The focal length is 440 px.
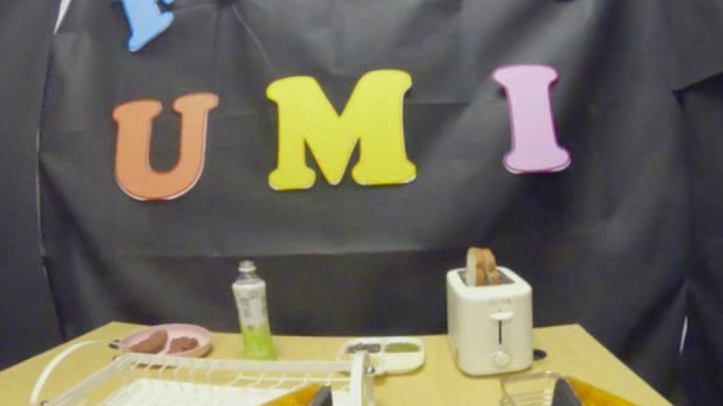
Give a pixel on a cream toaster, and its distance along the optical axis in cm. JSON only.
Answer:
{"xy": [489, 320], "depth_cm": 64.3}

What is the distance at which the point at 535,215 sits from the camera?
984 millimetres

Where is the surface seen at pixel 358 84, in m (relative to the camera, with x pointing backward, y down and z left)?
(-1.045, -0.332, 0.015)

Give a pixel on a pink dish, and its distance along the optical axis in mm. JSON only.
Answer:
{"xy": [178, 341], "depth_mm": 824}

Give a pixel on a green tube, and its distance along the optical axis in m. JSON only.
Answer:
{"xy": [253, 312], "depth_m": 0.776}

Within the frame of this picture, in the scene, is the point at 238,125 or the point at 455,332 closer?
the point at 455,332

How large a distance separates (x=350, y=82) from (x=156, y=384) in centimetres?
85.9

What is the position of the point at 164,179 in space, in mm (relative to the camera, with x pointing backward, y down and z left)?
(-1070, -72, 520)

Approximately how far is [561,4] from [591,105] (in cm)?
34.7

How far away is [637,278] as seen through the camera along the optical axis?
3.011ft

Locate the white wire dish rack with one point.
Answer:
[172,398]

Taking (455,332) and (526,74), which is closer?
(455,332)

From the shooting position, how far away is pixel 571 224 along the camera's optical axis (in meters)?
0.974

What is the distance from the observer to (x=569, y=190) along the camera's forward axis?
97.6cm

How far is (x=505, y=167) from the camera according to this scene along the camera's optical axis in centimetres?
99.3

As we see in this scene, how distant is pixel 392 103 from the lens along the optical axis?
103.7 centimetres

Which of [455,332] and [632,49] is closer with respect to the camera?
[455,332]

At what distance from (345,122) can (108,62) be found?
0.775 metres

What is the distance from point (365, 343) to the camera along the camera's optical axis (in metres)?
0.823

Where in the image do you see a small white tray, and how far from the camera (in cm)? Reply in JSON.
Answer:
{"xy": [386, 354], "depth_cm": 75.6}

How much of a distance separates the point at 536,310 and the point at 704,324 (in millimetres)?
440

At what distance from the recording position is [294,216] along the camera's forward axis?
1050 millimetres
